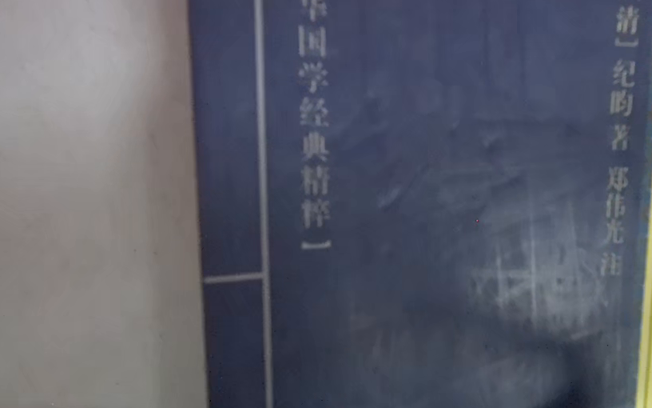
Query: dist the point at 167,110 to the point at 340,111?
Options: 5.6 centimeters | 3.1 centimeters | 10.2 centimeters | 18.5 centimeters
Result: 3.1 centimeters
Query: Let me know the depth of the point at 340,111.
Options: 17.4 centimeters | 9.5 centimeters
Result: 9.5 centimeters
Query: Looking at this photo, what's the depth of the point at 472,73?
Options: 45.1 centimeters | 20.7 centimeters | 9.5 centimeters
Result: 9.5 centimeters
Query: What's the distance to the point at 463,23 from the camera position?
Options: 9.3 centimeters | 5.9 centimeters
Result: 9.3 centimeters
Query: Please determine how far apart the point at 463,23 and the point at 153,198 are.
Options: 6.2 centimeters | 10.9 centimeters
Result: 6.2 centimeters
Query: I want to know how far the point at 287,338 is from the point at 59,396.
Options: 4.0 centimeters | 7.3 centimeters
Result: 4.0 centimeters
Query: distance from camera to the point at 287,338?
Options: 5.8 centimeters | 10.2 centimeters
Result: 10.2 centimeters
